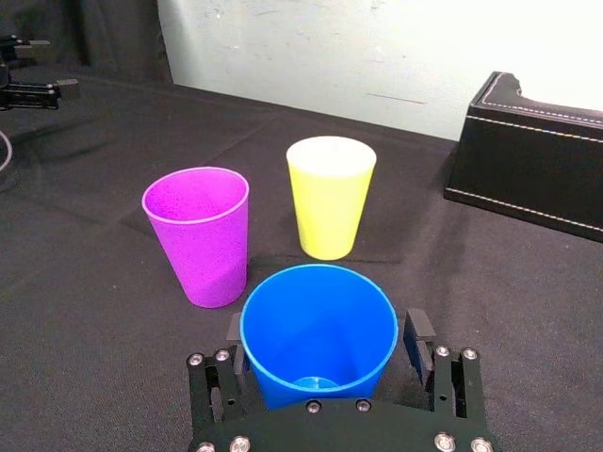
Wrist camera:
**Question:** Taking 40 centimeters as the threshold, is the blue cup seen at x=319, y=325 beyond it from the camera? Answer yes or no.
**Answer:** No.

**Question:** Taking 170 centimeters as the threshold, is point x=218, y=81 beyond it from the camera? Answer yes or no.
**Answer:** No.

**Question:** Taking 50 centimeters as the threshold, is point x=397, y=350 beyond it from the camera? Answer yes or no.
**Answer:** No.

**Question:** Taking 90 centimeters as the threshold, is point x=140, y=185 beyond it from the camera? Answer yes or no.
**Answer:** No.

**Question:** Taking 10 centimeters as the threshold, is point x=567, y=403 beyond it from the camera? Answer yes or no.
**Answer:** Yes.

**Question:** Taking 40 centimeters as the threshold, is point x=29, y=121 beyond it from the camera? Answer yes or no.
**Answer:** Yes.

